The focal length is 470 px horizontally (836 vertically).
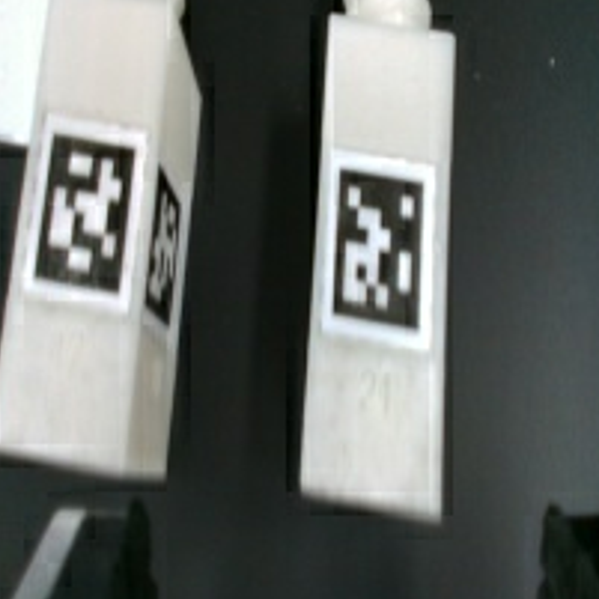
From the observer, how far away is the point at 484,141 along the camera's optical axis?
139mm

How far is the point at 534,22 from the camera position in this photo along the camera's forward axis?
143mm

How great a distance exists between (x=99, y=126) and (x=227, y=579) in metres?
0.072

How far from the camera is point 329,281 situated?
0.345 feet

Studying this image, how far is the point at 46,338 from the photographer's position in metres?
0.105

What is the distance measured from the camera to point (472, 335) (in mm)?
133

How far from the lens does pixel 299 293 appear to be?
5.34 inches

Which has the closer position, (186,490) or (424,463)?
(424,463)

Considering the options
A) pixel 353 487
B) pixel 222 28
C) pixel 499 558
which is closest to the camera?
pixel 353 487

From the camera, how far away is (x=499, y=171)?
138 mm

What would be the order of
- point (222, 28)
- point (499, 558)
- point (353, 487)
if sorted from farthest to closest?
point (222, 28)
point (499, 558)
point (353, 487)

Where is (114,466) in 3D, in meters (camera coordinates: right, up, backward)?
(-0.039, -0.020, -0.102)

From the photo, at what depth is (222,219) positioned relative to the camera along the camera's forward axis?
139 millimetres

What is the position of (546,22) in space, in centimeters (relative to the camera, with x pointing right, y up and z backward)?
(7.6, 4.8, -14.3)

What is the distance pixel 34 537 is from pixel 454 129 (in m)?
0.135

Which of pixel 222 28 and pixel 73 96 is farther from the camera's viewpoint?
pixel 222 28

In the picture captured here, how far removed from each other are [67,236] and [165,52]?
0.033 m

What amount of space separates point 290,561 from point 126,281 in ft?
0.193

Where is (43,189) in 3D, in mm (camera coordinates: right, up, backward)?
(-58, 14, -110)

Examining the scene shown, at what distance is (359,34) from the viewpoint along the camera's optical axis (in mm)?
112

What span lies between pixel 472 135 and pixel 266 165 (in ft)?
0.203

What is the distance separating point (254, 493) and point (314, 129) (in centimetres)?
6.2

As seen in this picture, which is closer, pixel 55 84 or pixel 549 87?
pixel 55 84
